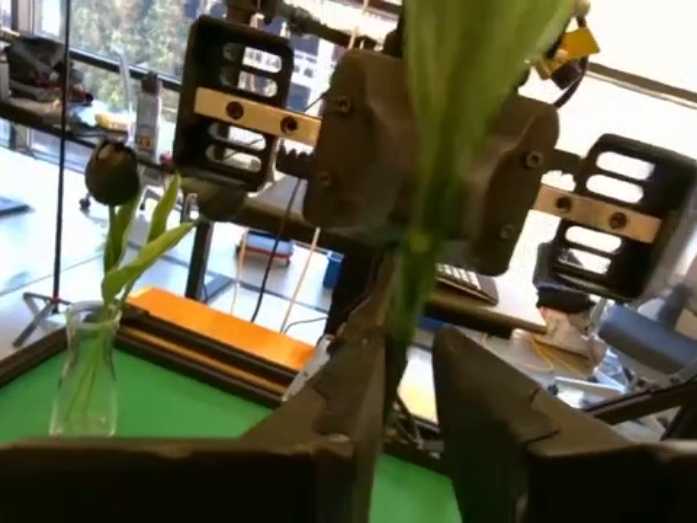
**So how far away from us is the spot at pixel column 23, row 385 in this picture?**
1.7 feet

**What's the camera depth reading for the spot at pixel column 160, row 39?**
11.0 feet

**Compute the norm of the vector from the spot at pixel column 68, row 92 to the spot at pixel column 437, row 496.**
8.5 feet

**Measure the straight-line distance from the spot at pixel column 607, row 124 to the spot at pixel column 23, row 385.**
11.3 feet

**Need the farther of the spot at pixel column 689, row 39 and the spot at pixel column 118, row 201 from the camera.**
the spot at pixel column 689, row 39

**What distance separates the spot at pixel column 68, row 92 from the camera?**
7.7 feet

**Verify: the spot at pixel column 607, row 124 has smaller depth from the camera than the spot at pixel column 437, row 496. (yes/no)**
no

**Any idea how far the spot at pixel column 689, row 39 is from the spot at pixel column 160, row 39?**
11.4 feet

